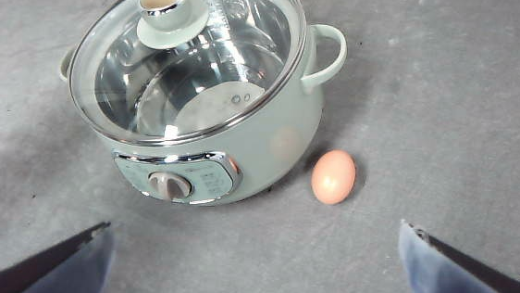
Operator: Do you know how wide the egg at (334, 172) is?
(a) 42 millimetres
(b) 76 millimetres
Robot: a
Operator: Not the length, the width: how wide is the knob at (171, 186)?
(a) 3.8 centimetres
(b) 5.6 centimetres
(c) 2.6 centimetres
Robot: a
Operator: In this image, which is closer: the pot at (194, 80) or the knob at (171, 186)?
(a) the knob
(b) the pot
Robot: a
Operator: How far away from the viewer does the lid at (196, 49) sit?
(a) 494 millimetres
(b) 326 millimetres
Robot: a
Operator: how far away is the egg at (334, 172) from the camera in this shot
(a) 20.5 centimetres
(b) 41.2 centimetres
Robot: b
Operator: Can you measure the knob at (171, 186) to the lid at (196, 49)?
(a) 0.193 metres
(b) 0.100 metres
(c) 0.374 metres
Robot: a
